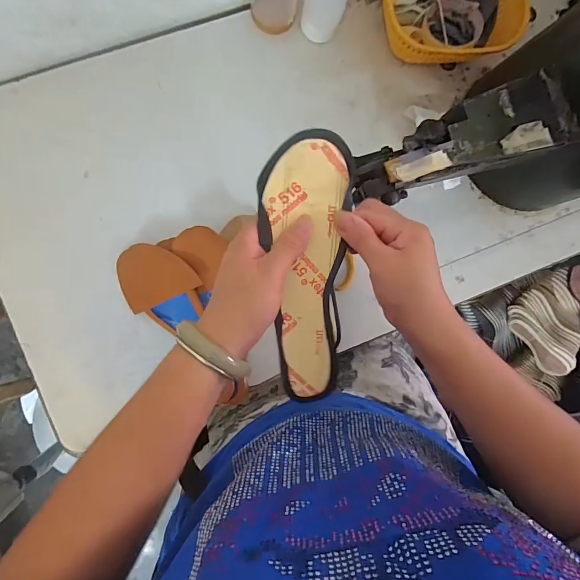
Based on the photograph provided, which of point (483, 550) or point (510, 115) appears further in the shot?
point (510, 115)

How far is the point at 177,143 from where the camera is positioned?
55.7cm

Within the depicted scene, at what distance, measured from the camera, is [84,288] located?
21.20 inches

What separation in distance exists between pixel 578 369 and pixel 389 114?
1.054 meters

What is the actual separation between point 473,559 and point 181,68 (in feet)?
2.048

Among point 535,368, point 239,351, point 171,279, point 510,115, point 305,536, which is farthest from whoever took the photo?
point 535,368

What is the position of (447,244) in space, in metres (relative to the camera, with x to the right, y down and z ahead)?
(0.249, -0.072, 0.602)

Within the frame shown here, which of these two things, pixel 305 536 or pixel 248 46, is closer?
pixel 305 536

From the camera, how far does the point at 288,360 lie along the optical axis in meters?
0.352

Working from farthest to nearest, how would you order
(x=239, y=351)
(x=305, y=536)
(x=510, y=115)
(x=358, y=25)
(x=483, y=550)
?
(x=358, y=25), (x=510, y=115), (x=239, y=351), (x=305, y=536), (x=483, y=550)

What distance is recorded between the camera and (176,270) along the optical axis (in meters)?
0.532

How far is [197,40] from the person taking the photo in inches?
21.18

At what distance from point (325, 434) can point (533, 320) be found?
1.101 metres

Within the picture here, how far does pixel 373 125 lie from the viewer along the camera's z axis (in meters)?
0.588

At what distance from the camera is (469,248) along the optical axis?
589mm

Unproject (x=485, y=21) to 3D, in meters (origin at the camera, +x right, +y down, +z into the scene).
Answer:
(0.291, -0.399, 0.565)

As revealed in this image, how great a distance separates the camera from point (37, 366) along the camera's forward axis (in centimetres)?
52.7

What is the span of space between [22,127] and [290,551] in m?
0.618

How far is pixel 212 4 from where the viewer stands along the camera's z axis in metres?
0.544

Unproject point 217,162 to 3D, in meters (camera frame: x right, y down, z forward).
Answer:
(-0.108, -0.188, 0.563)

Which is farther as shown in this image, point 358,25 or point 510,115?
point 358,25

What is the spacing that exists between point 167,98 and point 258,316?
1.376 ft

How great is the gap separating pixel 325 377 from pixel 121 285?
0.337 m
